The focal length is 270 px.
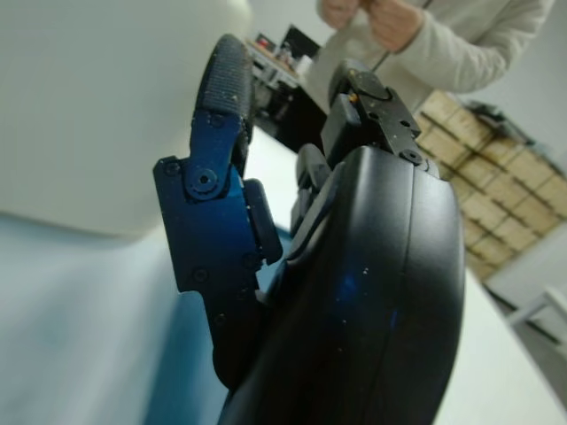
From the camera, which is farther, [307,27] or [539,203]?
[307,27]

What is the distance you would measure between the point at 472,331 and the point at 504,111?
3.618 metres

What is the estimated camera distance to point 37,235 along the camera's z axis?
16.1 cm

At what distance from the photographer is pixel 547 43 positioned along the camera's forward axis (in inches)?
103.64

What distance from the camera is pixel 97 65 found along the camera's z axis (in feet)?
0.421

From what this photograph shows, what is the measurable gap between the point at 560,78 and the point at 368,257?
424.7 cm

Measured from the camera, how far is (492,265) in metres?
3.139

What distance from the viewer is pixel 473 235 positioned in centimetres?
308.6

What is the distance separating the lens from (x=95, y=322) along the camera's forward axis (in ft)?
0.471

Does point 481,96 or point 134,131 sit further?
point 481,96

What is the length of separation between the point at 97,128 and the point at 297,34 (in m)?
3.988

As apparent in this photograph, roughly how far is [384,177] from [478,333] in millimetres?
481

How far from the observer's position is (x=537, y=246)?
2937 millimetres

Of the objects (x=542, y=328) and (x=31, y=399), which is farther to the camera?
(x=542, y=328)

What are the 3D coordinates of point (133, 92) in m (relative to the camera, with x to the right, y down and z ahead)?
(-0.073, -0.060, 0.137)

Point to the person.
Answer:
[417,40]

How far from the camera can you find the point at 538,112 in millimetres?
2837

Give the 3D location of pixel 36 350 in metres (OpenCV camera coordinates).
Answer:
(-0.112, 0.067, 0.122)
